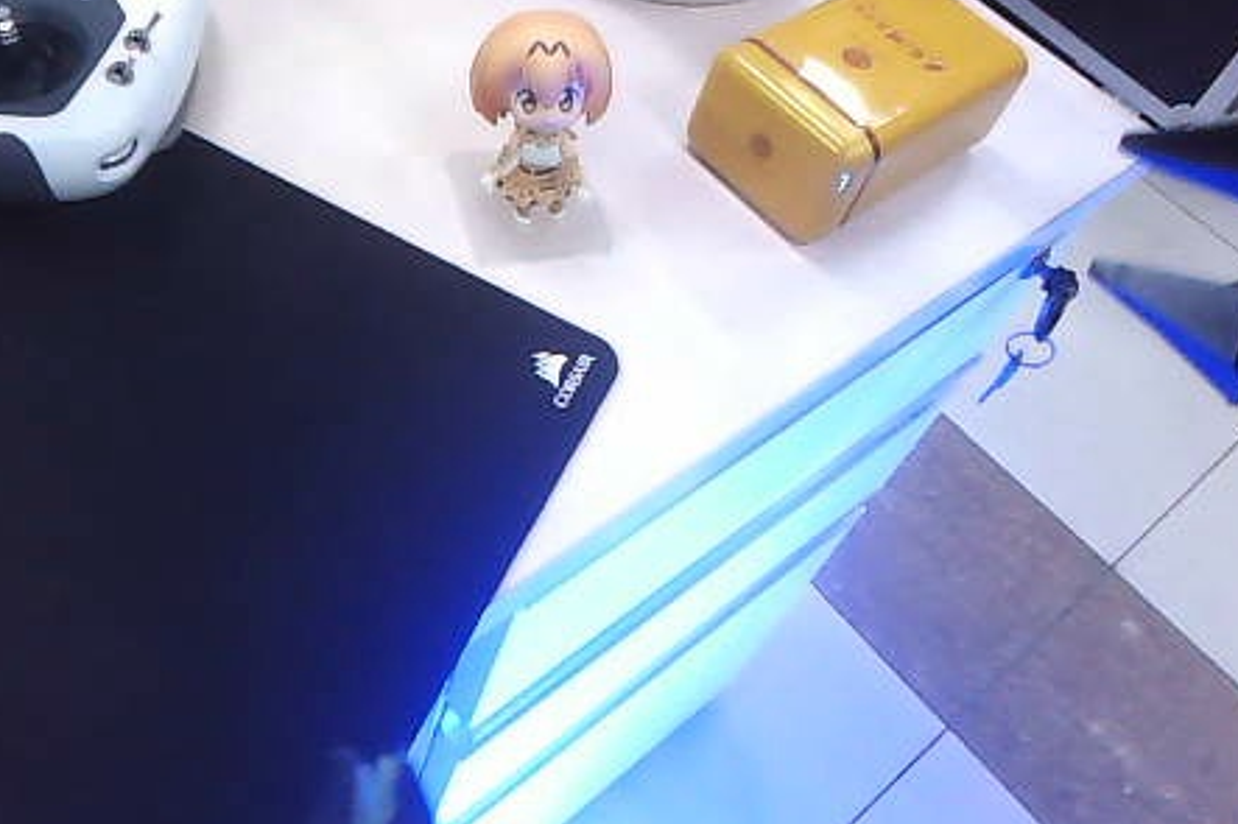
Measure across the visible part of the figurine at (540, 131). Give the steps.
Physical size: about 8.0 cm
Endpoints: (540, 12), (540, 208)
Size in pixels = 208 - 12 = 196 px
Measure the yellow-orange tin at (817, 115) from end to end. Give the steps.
Physical size: about 14.8 cm
Endpoints: (721, 174), (982, 16)
Size in pixels = sqrt((982 - 721)^2 + (174 - 16)^2) = 305 px
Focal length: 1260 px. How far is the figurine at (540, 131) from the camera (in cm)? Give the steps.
Distance from the camera = focal length * physical size / size in pixels = 1260 * 8.0 / 196 = 51.4 cm
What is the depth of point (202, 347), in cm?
47.4
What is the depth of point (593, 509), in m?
0.463
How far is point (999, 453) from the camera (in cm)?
145.2
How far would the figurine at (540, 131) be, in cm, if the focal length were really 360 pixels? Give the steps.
Distance from the camera = focal length * physical size / size in pixels = 360 * 8.0 / 196 = 14.7 cm
